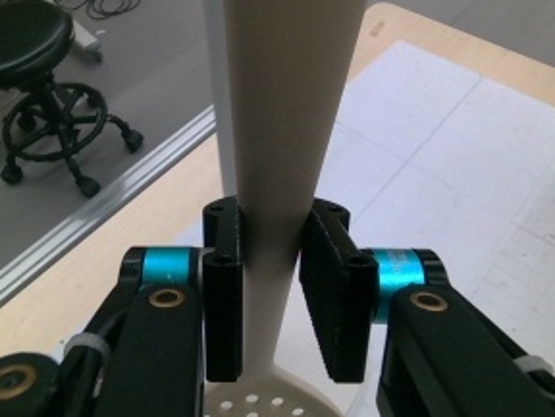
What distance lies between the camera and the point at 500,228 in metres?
0.465

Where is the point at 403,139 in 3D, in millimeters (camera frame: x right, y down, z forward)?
(152, -83, 529)

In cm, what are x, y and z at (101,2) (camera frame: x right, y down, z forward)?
(-79.7, -93.0, 181.6)

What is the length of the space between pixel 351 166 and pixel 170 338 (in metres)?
0.461

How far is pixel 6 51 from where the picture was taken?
3.062 feet

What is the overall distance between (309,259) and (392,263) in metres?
0.024

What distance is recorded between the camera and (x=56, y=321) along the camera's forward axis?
39.4 cm

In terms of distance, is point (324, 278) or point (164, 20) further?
point (164, 20)

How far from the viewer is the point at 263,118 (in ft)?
0.253

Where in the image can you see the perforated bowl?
[276,416]

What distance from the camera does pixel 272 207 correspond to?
0.094m

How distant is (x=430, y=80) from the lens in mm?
589

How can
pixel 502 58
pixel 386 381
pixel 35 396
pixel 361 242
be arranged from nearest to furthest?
pixel 35 396
pixel 386 381
pixel 361 242
pixel 502 58

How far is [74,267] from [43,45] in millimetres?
769

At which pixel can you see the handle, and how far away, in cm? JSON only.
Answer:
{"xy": [284, 126], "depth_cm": 7.8}

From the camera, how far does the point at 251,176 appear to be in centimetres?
8.9

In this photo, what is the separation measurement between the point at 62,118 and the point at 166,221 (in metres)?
0.966

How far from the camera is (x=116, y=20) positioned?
5.727 feet
